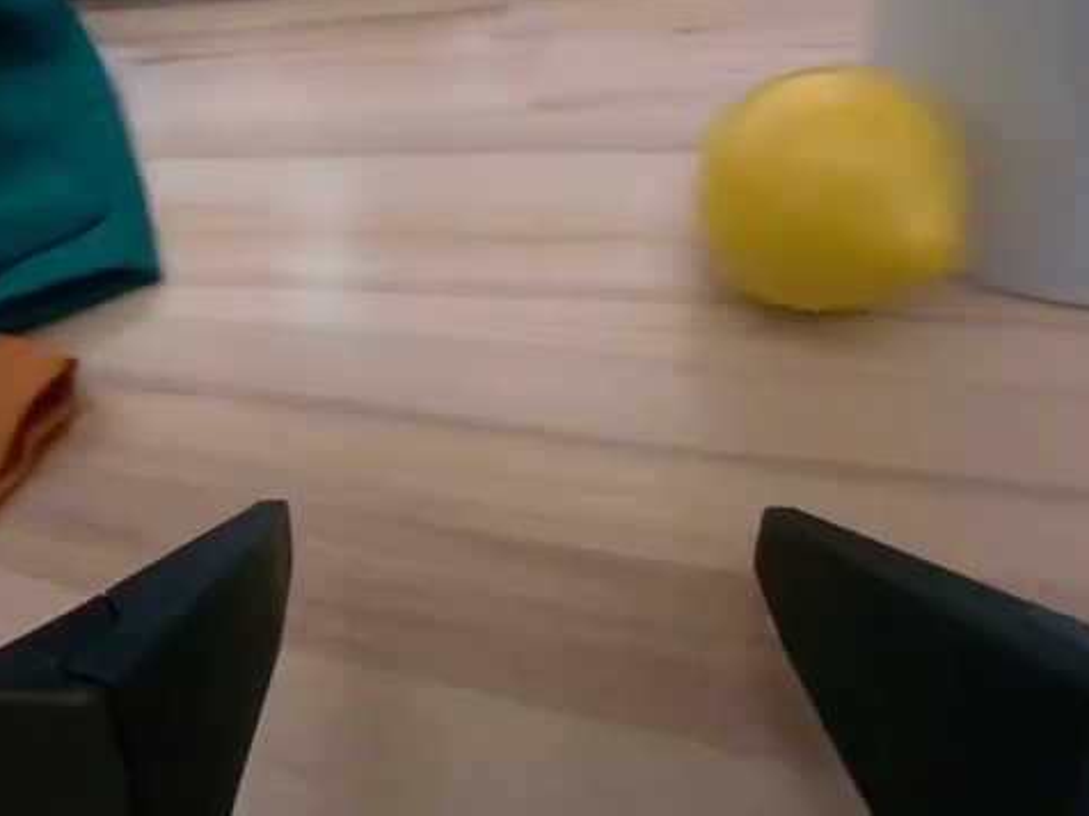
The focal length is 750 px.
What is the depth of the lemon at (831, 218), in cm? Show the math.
Actual size ≈ 4.4 cm
Endpoints: (831, 69), (831, 309)
Apparent size = 309 − 69 = 240 px
Depth = focal length × actual size ÷ apparent size = 750 × 4.4 ÷ 240 = 13.8 cm
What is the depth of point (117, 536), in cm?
15.2
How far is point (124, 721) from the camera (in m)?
0.060
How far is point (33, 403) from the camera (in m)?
0.174
